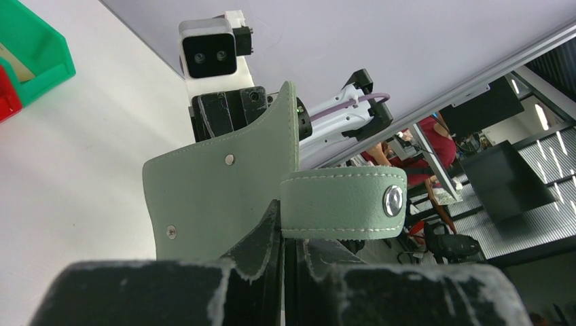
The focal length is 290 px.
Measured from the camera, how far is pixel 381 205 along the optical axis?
0.277ft

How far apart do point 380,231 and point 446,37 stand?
815 mm

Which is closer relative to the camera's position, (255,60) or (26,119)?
(26,119)

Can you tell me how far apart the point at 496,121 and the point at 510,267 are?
376.7 centimetres

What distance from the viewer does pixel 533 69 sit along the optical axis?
5142 millimetres

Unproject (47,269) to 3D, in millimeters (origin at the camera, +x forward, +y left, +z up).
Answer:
(384, 325, -140)

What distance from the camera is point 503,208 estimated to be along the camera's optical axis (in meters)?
3.997

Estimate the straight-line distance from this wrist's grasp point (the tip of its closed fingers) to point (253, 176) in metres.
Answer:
0.025

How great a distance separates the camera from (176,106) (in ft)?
2.363

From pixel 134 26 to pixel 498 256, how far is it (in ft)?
15.246

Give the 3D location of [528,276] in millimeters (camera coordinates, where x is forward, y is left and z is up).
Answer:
(3567, -2886, -1384)

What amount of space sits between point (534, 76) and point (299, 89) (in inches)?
239.27

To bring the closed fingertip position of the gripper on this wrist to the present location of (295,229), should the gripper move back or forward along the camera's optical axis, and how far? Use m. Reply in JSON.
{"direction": "back", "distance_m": 0.055}

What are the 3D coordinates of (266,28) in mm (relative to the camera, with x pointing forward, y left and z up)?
(762, 69, 354)

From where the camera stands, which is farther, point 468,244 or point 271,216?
point 468,244

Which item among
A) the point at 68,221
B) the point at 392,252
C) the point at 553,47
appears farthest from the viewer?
the point at 392,252

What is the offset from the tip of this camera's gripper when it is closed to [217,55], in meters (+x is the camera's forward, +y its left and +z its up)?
(0.097, 0.061, 0.110)

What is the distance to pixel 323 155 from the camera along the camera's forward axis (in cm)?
100.0

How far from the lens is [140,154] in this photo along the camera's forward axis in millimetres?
576

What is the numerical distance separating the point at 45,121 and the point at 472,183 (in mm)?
5006

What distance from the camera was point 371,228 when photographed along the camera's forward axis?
0.276ft

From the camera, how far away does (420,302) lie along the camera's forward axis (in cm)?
3.0

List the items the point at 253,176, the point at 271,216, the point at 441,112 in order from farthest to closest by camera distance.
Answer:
the point at 441,112, the point at 253,176, the point at 271,216

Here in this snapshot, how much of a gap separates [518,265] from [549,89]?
308.5 cm

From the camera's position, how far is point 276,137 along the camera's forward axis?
139mm

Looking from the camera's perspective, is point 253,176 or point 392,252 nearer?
point 253,176

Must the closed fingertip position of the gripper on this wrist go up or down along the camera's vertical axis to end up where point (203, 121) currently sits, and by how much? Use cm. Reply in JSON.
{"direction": "up", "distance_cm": 5.3}
